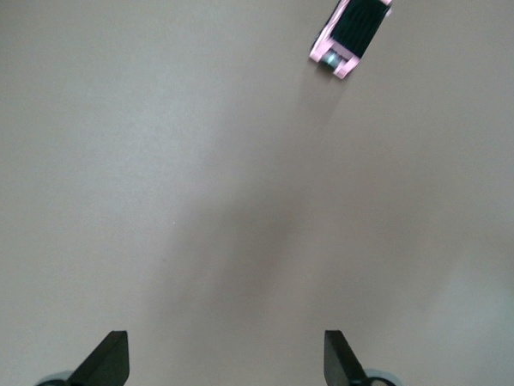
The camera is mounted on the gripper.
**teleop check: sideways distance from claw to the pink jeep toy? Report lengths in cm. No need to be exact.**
Right: 11 centimeters

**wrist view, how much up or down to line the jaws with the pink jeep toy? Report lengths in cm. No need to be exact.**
Up: 22 centimeters

